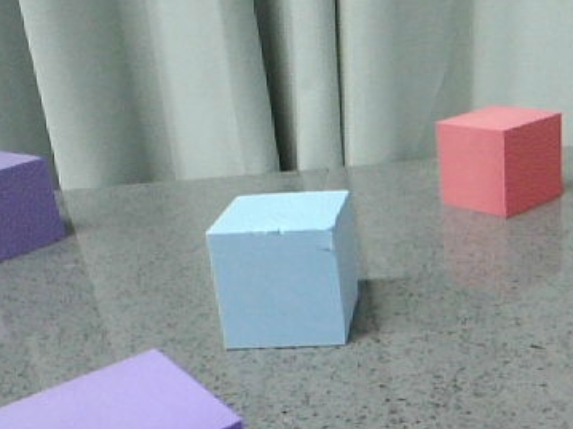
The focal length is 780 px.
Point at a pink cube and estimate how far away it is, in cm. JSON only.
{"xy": [500, 152], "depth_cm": 51.2}
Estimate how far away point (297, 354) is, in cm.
37.8
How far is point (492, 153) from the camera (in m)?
0.517
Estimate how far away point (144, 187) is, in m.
0.688
